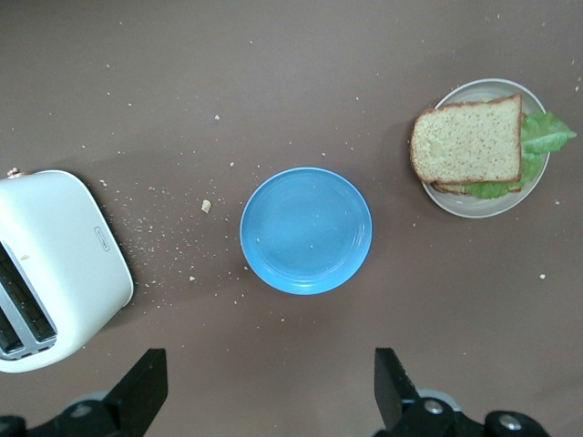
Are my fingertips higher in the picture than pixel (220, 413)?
Yes
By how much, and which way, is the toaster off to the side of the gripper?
257 mm left
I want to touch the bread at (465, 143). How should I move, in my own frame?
244 mm right, 142 mm up, 332 mm forward
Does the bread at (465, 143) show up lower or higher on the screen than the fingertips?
Higher
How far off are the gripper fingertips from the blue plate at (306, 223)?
Roughly 384 mm
